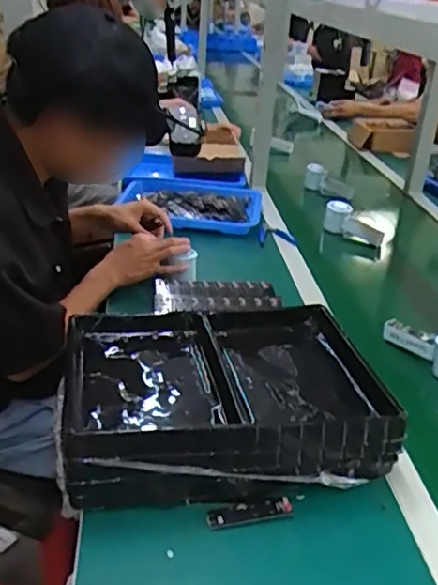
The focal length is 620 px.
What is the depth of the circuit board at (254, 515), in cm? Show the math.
Edge pixels: (206, 520), (291, 504)
Actual size ≈ 9.3 cm
Size in pixels = √((291 − 206)² + (520 − 504)²) = 86 px
Distance = focal length × actual size ÷ size in pixels = 620 × 9.3 ÷ 86 = 67.0 cm
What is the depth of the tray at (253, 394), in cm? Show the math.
Edge pixels: (58, 433), (406, 416)
Actual size ≈ 44.4 cm
Size in pixels = √((406 − 58)² + (433 − 416)²) = 348 px
Distance = focal length × actual size ÷ size in pixels = 620 × 44.4 ÷ 348 = 79.1 cm
